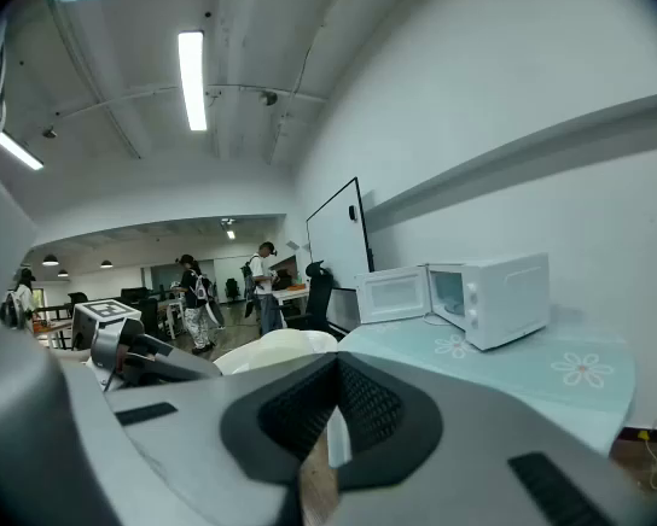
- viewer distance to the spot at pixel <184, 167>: 275 cm.
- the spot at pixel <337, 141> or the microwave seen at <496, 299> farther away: The spot at pixel <337, 141>.
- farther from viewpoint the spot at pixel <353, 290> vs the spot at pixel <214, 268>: The spot at pixel <214, 268>.
